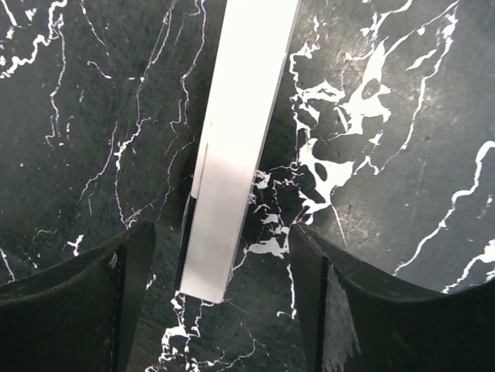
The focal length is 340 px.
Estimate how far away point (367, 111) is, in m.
0.151
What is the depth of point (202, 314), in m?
0.203
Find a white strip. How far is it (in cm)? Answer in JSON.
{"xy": [257, 22], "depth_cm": 12.0}
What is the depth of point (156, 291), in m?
0.202
